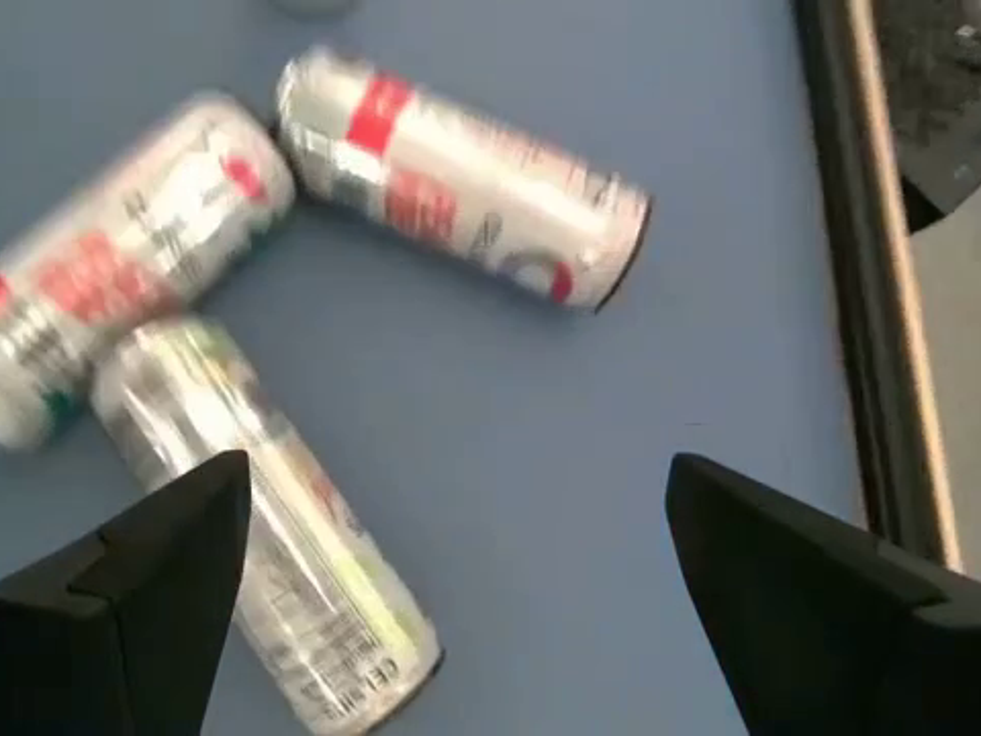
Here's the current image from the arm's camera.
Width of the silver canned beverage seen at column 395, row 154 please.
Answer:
Approximately 5.4 cm.
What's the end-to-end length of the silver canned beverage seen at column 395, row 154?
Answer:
Approximately 15.1 cm.
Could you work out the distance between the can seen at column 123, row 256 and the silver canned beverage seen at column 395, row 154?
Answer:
Approximately 10.8 cm.
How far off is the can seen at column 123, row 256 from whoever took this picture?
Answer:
Approximately 23.5 cm.
